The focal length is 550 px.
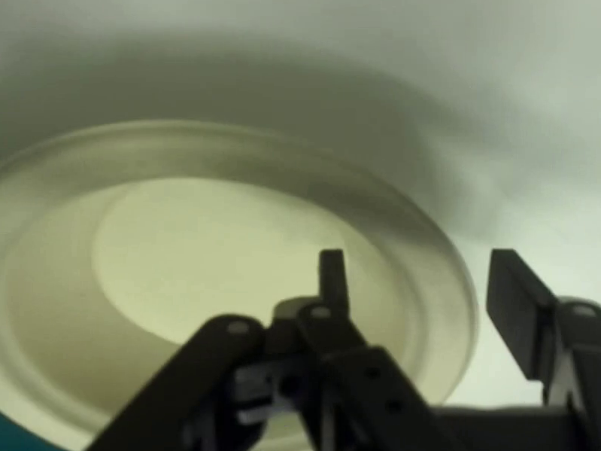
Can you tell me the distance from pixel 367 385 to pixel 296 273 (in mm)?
105

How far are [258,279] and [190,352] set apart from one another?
0.299ft

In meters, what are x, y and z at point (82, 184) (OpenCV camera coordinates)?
(-0.056, -0.011, 0.142)

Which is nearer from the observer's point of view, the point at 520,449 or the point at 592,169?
the point at 520,449

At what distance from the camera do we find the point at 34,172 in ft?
0.462

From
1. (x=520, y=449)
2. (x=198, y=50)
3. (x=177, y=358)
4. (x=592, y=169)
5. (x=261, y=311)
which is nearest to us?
(x=520, y=449)

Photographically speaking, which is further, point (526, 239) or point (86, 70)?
point (526, 239)

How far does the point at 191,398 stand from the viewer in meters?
0.097

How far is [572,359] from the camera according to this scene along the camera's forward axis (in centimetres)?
9.9

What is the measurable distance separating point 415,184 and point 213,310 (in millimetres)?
93

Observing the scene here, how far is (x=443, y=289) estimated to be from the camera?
6.40 inches

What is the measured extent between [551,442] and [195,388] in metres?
0.060

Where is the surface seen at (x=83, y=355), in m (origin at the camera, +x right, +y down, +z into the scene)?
(-0.078, 0.047, 0.202)

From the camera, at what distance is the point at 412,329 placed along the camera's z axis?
172 millimetres

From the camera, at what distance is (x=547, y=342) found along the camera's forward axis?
0.426ft

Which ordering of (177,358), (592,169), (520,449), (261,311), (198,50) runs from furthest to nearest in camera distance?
(261,311), (592,169), (198,50), (177,358), (520,449)

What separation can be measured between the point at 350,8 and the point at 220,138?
0.152 ft

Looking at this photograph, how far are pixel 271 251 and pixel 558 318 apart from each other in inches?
3.82

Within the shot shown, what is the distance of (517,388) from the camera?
0.808ft

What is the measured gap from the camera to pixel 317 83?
15.2cm

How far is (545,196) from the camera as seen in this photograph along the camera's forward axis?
176 millimetres

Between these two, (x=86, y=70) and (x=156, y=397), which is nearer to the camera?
(x=156, y=397)

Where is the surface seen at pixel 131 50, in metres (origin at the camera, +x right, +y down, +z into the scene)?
(-0.045, -0.047, 0.147)
